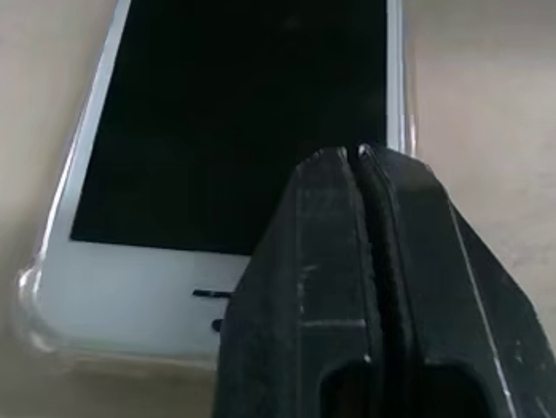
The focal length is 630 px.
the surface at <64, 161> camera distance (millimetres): 117
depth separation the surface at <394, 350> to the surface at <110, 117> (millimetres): 51
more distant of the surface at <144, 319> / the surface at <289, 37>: surface at <289, 37>
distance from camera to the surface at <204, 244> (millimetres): 100
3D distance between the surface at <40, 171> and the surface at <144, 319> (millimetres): 40
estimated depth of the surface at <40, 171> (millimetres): 116
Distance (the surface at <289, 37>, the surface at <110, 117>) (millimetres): 38
